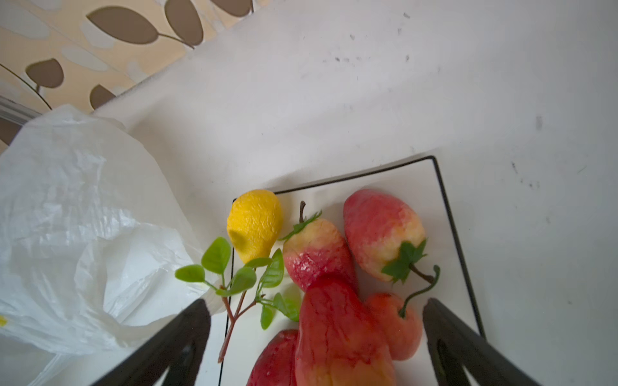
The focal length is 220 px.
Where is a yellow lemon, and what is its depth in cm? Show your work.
Location: (254, 224)
Edges: (246, 192), (265, 257)
Size in the image = √((265 - 246)² + (257 - 192)²) = 68 px
Real size ≈ 5.8 cm
Distance = focal length × real size / size in the image = 220 × 5.8 / 68 = 18.8 cm
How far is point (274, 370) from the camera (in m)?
0.152
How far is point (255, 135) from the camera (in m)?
0.294
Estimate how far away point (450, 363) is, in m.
0.079
